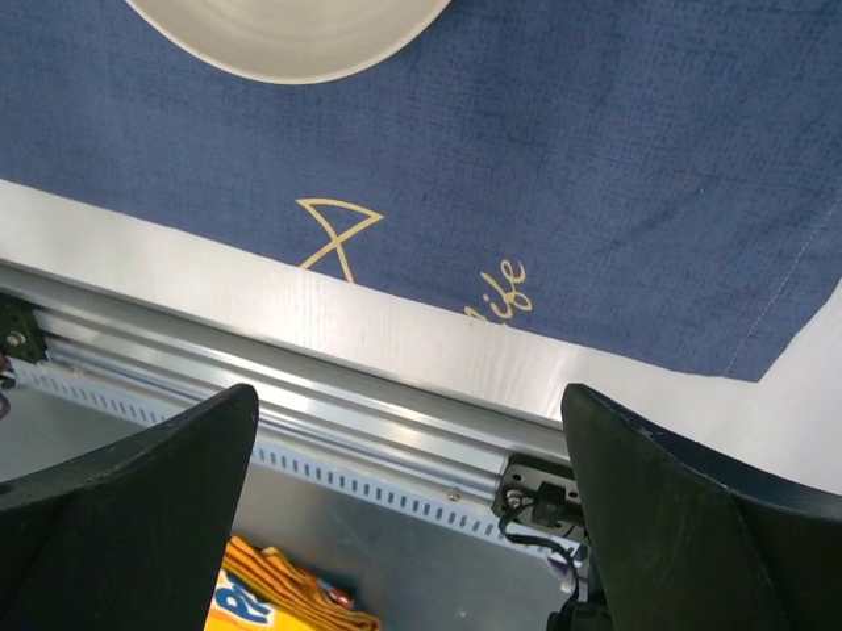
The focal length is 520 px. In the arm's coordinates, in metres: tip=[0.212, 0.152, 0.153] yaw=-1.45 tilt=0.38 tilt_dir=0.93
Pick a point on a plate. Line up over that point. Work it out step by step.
Plate: pixel (265, 40)
Going straight down, the gripper lands at: (488, 208)
Error right in the image ≈ -0.105 m
Error up in the image ≈ 0.072 m
Image right, in the arm's axes = (cos(yaw), sin(yaw)) = (cos(-1.45), sin(-1.45)) = (0.121, -0.993)
Image up, in the arm's axes = (-sin(yaw), cos(yaw)) = (0.993, 0.121)
Move = error right * image right + error up * image up = -0.105 * (0.121, -0.993) + 0.072 * (0.993, 0.121) = (0.059, 0.113) m
Goal = tip + move = (0.212, 0.152) + (0.059, 0.113) = (0.271, 0.265) m
Length of the move = sqrt(0.059^2 + 0.113^2) = 0.127 m
Already lined up (within 0.02 m)? 0.127 >= 0.02, so no
